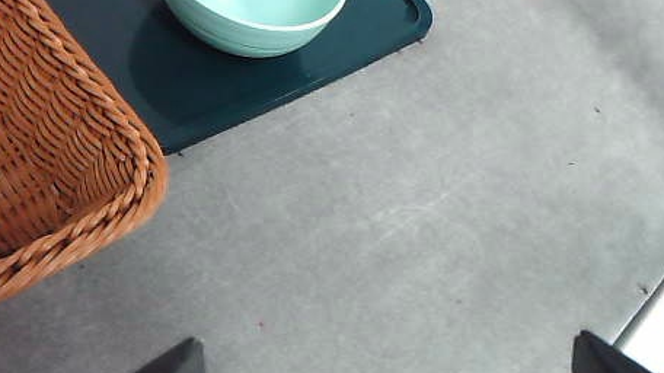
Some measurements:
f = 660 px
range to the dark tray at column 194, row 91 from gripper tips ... 12.6in
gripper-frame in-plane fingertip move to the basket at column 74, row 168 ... Left 6.1in; down 1.2in
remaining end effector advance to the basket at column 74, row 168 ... 8.0in
